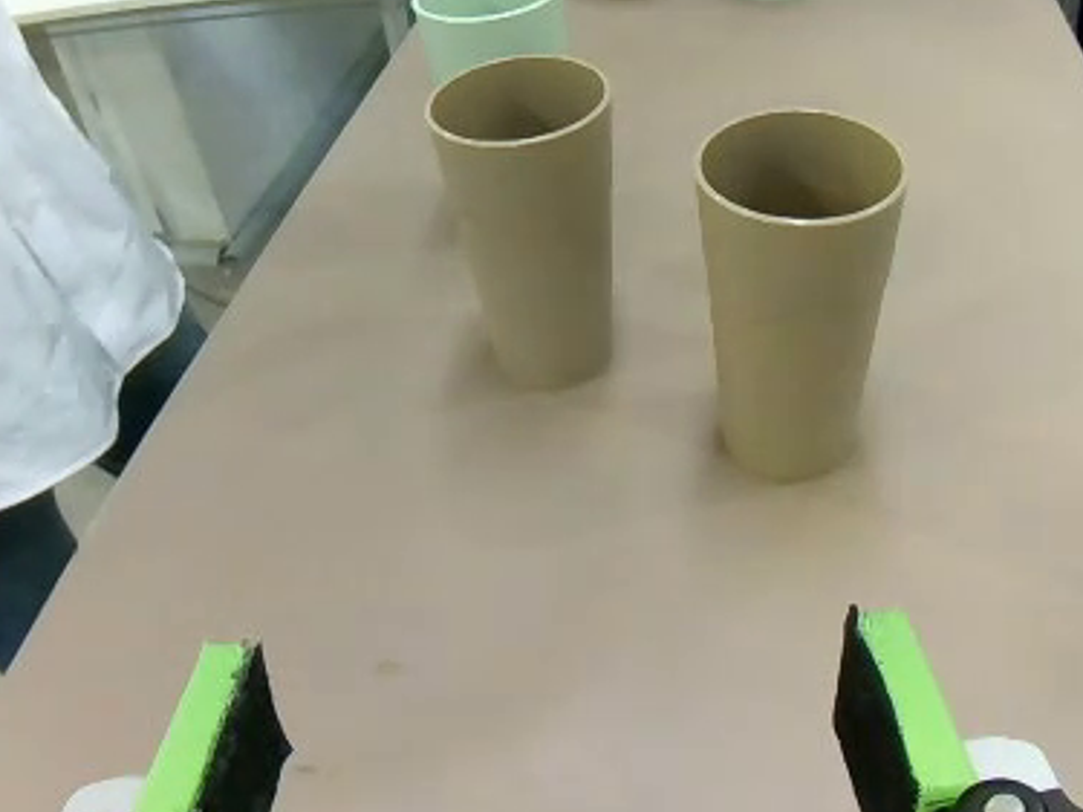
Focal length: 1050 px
### Using clock directions with 12 straight ahead, is the tan cup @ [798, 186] nearer 9 o'clock or 3 o'clock for someone in front of the camera facing it? Return JSON.
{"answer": "9 o'clock"}

### Starting from the centre of the picture, which direction leads toward the tan cup, left or right? Return JSON.
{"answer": "right"}

